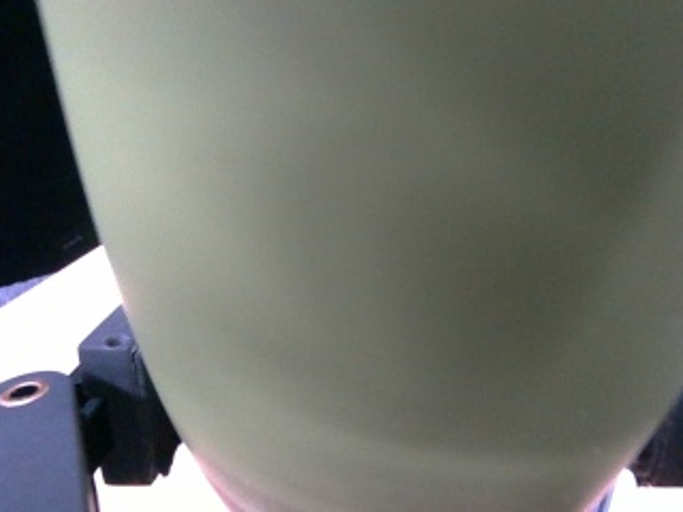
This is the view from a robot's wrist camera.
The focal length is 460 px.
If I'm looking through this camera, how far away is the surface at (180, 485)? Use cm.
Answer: Around 30.9 centimeters.
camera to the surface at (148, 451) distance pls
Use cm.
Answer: Around 7.5 centimeters.
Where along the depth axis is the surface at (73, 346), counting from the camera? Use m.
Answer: Around 0.407 meters.
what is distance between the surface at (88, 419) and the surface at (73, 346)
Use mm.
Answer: Around 398 millimeters.
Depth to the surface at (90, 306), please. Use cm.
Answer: Around 44.4 centimeters.
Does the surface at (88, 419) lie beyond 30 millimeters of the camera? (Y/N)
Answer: Y.
